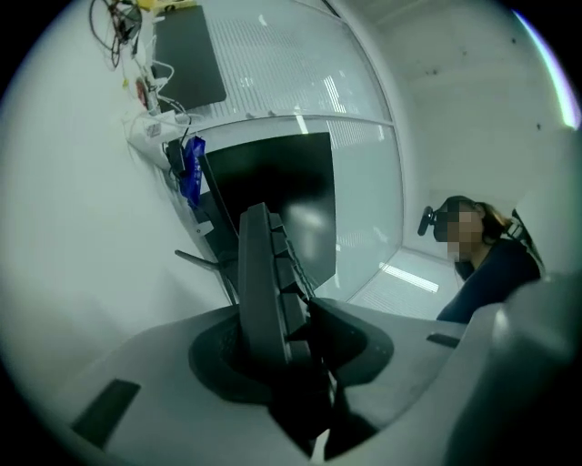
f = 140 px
Q: How much distance lies between the spot at pixel [173, 299] and the spot at pixel [388, 209], point to point?
Options: 276.8 cm | 96.2 cm | 136.9 cm | 194.6 cm
A: 136.9 cm
Q: Say which is more distant from the camera: the spot at pixel [269, 263] or the spot at pixel [287, 111].
Options: the spot at pixel [269, 263] | the spot at pixel [287, 111]
A: the spot at pixel [287, 111]
Q: Who's farther from the camera here, the spot at pixel [323, 221] or the spot at pixel [173, 299]?
Options: the spot at pixel [173, 299] | the spot at pixel [323, 221]
A: the spot at pixel [323, 221]
Q: Estimate depth: the spot at pixel [185, 206].
Options: 36.9 cm | 72.3 cm
A: 36.9 cm
Q: depth of the spot at pixel [388, 209]
Options: 102.7 cm | 177.6 cm
A: 102.7 cm
Q: From the camera, how far is the spot at pixel [409, 169]?
Options: 50.8 cm | 105.2 cm | 24.5 cm
A: 105.2 cm
Q: how far between the spot at pixel [323, 221] and the spot at pixel [287, 111]
Options: 50.8 cm | 88.6 cm
A: 50.8 cm
